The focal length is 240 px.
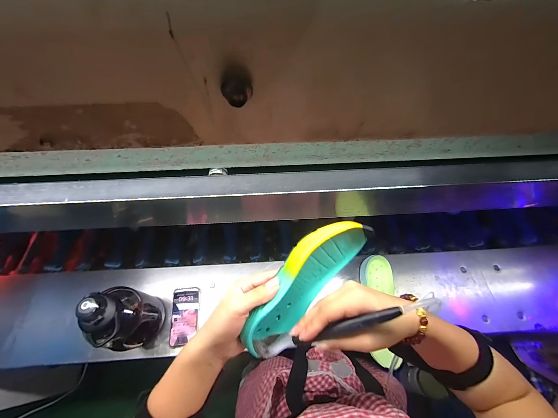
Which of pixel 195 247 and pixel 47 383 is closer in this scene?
pixel 195 247

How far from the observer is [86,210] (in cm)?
55.1

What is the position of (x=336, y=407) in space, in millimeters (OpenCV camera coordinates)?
(74, 259, 309)

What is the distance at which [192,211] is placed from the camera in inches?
32.82

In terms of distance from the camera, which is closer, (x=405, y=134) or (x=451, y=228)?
(x=405, y=134)

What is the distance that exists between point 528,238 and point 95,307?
143.5 cm

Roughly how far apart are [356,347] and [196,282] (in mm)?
589

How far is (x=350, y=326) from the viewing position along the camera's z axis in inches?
9.55

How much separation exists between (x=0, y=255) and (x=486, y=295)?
1614 millimetres

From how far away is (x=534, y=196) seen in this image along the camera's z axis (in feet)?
2.713

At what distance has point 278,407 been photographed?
0.437 m

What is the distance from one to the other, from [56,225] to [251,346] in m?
0.527

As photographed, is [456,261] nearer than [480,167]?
No

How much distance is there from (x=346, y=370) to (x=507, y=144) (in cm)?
52.8

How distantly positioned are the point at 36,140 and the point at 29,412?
160.4 centimetres

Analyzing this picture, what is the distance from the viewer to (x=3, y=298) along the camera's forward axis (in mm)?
700

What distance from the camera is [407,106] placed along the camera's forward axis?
1.242ft

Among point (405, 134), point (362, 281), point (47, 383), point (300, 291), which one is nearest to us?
point (300, 291)

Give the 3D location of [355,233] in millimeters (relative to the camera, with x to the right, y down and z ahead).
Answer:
(98, 32, 305)

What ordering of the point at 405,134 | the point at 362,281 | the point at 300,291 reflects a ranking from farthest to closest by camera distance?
the point at 362,281 > the point at 405,134 > the point at 300,291

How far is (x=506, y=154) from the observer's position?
0.444 m

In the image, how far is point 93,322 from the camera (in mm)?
476

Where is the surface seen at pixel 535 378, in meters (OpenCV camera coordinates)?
(0.769, 0.509, 0.713)
